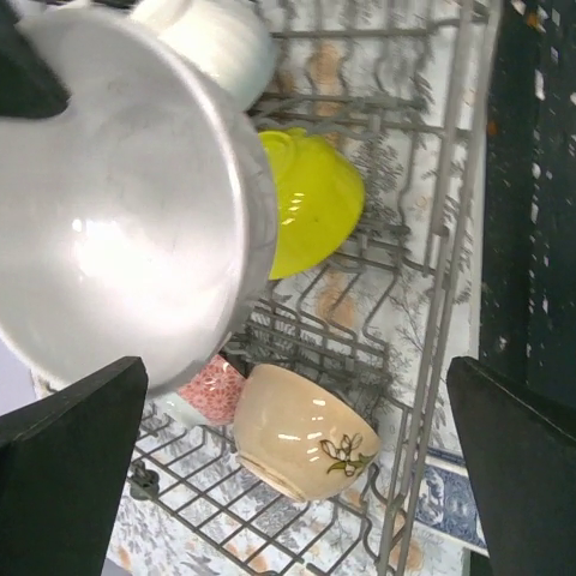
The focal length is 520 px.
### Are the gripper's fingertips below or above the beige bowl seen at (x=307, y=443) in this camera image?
above

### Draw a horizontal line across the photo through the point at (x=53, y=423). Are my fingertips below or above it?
above

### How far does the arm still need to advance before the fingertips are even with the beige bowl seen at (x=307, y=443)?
66 mm

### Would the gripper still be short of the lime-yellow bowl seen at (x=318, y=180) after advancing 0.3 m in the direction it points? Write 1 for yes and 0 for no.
0

